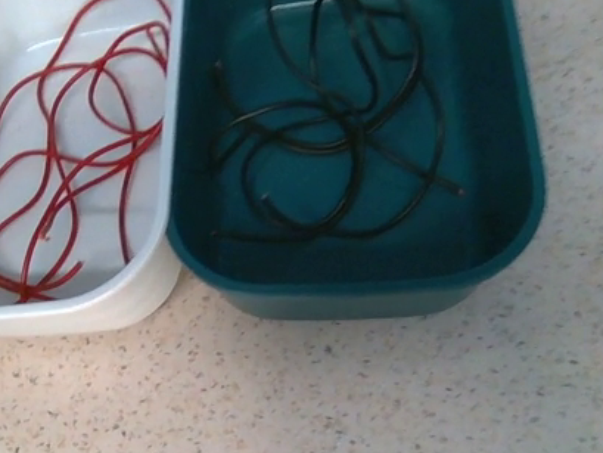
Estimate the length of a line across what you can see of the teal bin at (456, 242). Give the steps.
Physical size ≈ 16.2 cm
Edges: (177, 133), (535, 133)
Apparent size = 535 - 177 = 358 px
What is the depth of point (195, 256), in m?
0.262
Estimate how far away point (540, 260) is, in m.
0.289
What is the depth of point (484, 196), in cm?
29.0
